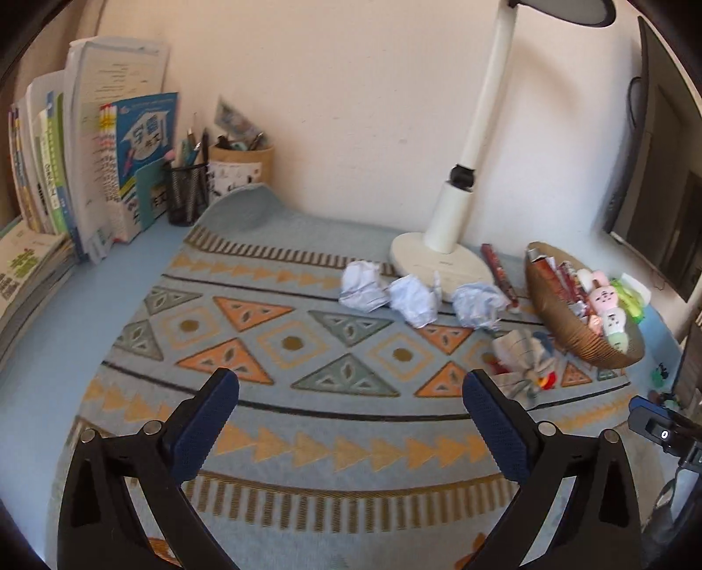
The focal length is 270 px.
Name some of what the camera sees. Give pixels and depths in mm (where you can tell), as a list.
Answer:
- dark monitor [658,176]
- small plush toy [522,364]: 200 mm
- white desk lamp [421,259]: 348 mm
- brown ribbed bowl [553,307]: 250 mm

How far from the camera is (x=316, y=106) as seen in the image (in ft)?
1.038

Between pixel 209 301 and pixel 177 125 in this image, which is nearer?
pixel 209 301

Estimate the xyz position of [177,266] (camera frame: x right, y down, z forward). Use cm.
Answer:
(-20.0, -3.1, 27.0)

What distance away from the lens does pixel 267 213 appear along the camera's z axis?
1.186ft

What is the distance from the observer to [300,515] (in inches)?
4.75

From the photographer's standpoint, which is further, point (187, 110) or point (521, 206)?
point (521, 206)

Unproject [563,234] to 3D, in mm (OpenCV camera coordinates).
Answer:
(445, -122, 418)

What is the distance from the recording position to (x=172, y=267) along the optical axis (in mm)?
267

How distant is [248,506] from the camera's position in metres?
0.118

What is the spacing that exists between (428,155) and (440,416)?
352 mm

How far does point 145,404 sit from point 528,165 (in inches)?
23.02

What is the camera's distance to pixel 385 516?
0.127 m

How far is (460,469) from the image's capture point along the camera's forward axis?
15.7cm

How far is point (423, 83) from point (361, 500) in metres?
0.466

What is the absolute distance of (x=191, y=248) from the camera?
29.4cm

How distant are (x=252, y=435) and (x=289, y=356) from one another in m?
0.075
